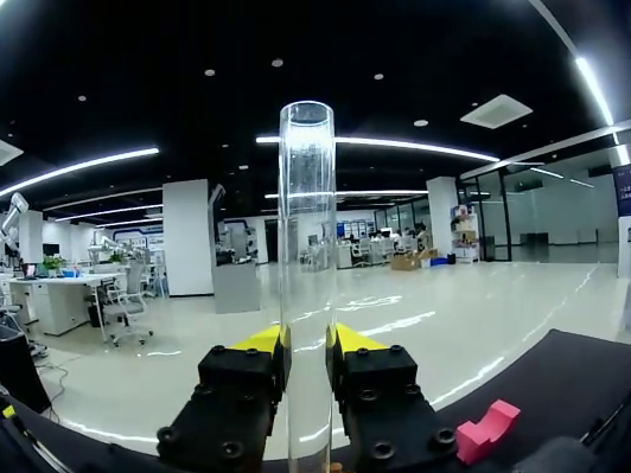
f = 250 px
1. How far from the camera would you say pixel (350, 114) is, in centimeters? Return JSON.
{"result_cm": 336.1}
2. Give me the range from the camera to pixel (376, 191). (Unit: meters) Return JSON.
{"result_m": 5.924}
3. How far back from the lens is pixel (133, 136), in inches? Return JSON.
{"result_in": 109.8}
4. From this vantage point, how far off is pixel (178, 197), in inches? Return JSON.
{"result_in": 174.8}
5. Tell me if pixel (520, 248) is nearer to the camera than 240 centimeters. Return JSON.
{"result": false}
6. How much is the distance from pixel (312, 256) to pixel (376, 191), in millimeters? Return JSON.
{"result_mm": 6120}
